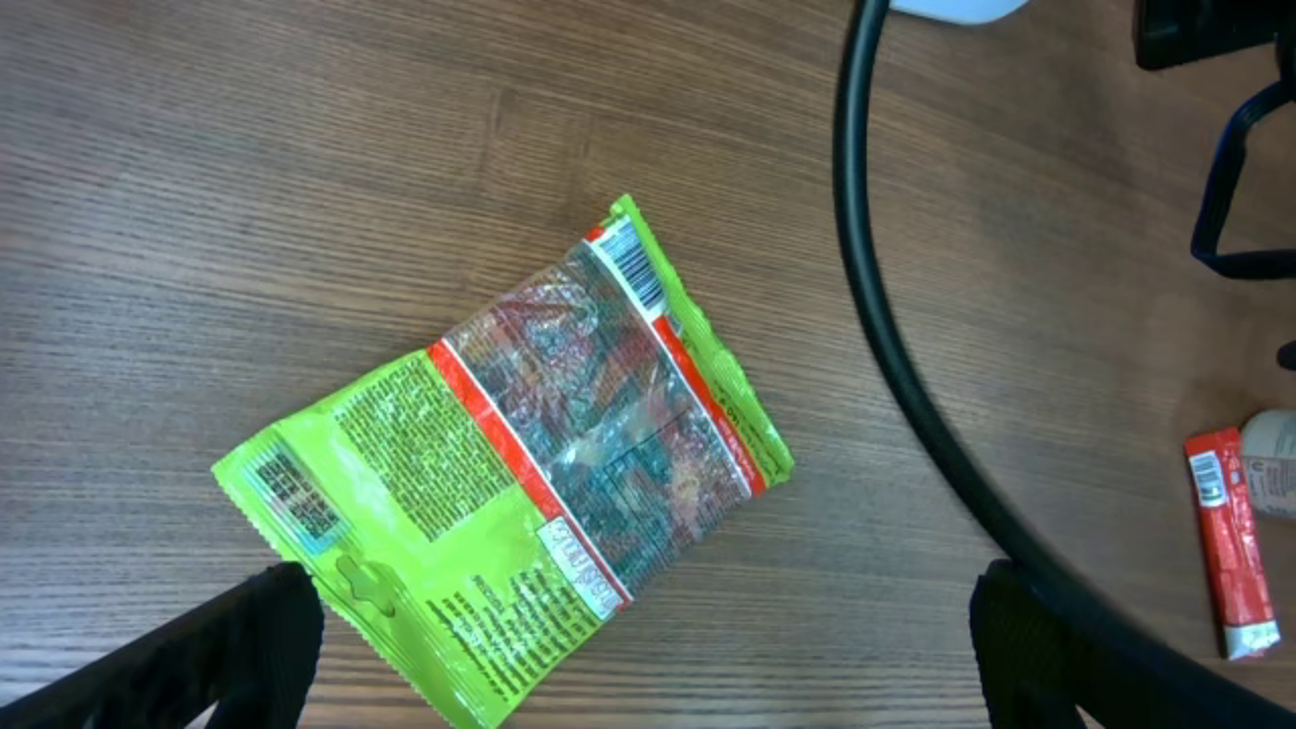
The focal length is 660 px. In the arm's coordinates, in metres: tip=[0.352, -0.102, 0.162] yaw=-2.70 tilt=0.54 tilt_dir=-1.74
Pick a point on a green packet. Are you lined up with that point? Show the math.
Green packet: at (501, 478)
Spot straight below the gripper: (507, 447)
Error right in the picture ≈ -0.002 m
Error up in the picture ≈ -0.012 m
Picture right, in the arm's axes = (cos(yaw), sin(yaw)) = (cos(-2.70), sin(-2.70)) = (-0.904, -0.427)
Picture up, in the arm's axes = (-sin(yaw), cos(yaw)) = (0.427, -0.904)
Move = error right * picture right + error up * picture up = -0.002 * (-0.904, -0.427) + (-0.012) * (0.427, -0.904) = (-0.003, 0.012) m
Goal = tip + move = (0.352, -0.102) + (-0.003, 0.012) = (0.349, -0.090) m
Length of the move = sqrt((-0.003)^2 + 0.012^2) = 0.012 m
Lined up (within 0.02 m)? 0.012 < 0.02, so yes
